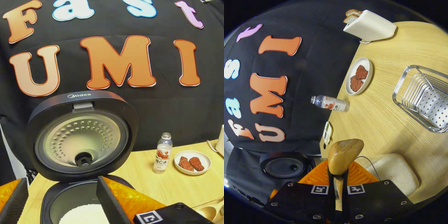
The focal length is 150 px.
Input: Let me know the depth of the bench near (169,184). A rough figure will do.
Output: around 50 cm
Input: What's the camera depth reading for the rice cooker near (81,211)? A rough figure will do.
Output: around 33 cm
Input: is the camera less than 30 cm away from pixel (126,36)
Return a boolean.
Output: false
